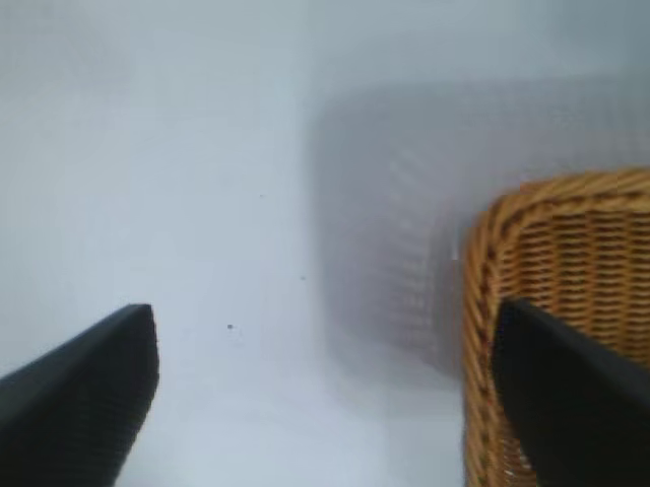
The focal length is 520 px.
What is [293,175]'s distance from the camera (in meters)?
0.291

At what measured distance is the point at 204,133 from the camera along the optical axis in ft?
0.924

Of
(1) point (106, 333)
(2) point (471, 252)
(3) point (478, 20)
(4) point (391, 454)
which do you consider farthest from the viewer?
(4) point (391, 454)

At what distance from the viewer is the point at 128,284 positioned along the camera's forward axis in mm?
297

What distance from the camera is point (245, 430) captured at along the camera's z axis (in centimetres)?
32.4

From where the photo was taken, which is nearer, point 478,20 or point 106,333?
point 106,333

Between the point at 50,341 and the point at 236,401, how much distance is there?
0.111 metres

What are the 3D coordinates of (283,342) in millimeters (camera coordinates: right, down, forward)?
(-28, 68, 314)

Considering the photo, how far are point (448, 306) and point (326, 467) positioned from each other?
0.423 ft

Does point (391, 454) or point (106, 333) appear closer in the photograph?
point (106, 333)

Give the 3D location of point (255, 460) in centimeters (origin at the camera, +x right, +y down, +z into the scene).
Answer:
(-4.7, 14.4, 32.9)

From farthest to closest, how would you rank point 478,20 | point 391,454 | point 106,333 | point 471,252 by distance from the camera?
point 391,454 > point 478,20 > point 471,252 > point 106,333

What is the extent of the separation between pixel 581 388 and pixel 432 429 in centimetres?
27.1

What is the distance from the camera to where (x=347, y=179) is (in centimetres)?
29.5

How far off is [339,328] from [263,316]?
46 mm

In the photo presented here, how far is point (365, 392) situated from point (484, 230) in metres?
0.153

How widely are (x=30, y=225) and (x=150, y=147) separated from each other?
78 mm

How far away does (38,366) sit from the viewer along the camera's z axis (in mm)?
89

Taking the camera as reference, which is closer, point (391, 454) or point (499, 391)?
point (499, 391)

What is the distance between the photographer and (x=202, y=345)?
1.016 ft

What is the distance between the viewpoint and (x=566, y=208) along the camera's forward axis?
0.218m

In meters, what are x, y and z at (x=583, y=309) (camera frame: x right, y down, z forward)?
(0.146, 0.046, 0.305)

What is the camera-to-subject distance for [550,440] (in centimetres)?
9.7
